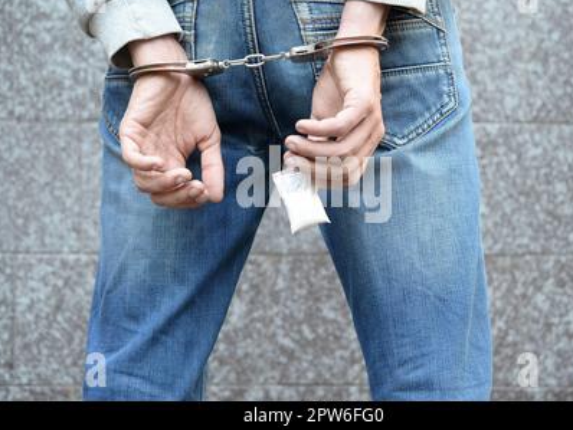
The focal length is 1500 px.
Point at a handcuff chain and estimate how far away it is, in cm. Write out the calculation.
Pixel: (255, 59)
Endpoints: (222, 62), (285, 55)
Size in the image = sqrt((285 - 222)^2 + (62 - 55)^2) = 63 px
Real size ≈ 6.0 cm
Distance = focal length * real size / size in the image = 1500 * 6.0 / 63 = 142.9 cm
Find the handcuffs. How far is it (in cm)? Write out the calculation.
Pixel: (261, 59)
Endpoints: (131, 76), (387, 42)
Size in the image = sqrt((387 - 131)^2 + (76 - 42)^2) = 258 px
Real size ≈ 23.8 cm
Distance = focal length * real size / size in the image = 1500 * 23.8 / 258 = 138.4 cm
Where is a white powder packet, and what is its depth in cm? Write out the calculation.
Pixel: (300, 199)
Endpoints: (284, 170), (314, 225)
Size in the image = sqrt((314 - 284)^2 + (225 - 170)^2) = 63 px
Real size ≈ 5.7 cm
Distance = focal length * real size / size in the image = 1500 * 5.7 / 63 = 135.7 cm
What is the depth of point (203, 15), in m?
1.420
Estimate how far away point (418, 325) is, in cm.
143.5
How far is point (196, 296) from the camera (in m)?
1.489
